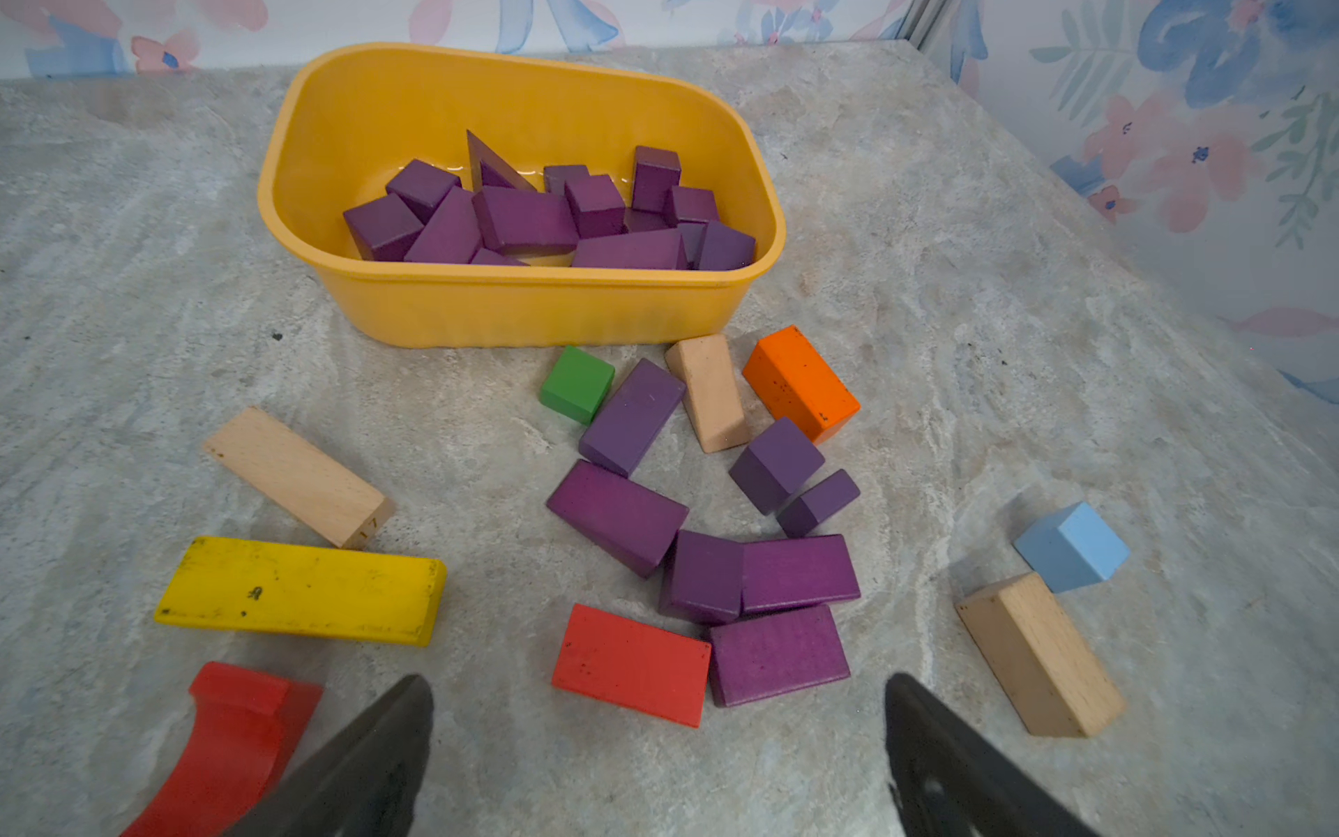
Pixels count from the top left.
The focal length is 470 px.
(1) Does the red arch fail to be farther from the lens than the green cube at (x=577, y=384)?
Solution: Yes
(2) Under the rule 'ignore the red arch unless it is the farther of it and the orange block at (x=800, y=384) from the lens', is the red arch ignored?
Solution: Yes
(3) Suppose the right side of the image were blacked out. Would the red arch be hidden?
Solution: No
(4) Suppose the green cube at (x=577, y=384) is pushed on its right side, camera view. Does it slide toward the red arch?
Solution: Yes
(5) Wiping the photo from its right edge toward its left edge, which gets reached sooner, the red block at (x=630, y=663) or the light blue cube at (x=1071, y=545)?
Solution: The light blue cube
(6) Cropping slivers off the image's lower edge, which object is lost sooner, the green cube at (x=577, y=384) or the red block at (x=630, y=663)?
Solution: The red block
